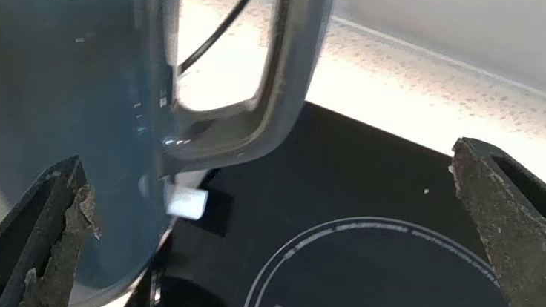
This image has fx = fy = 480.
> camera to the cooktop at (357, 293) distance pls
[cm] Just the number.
27.5
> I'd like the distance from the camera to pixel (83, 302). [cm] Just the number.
22.3
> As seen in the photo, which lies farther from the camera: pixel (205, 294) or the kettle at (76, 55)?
pixel (205, 294)
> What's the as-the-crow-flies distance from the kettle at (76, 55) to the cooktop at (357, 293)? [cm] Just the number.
20.7
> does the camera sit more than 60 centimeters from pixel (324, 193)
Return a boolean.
False
